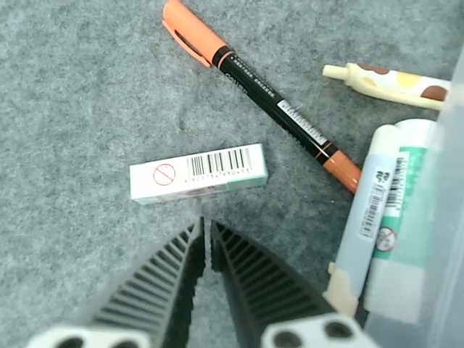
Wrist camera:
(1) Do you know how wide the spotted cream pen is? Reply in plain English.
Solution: I'd estimate 1.2 centimetres.
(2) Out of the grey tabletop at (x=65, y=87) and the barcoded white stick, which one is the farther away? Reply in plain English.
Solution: The grey tabletop is more distant.
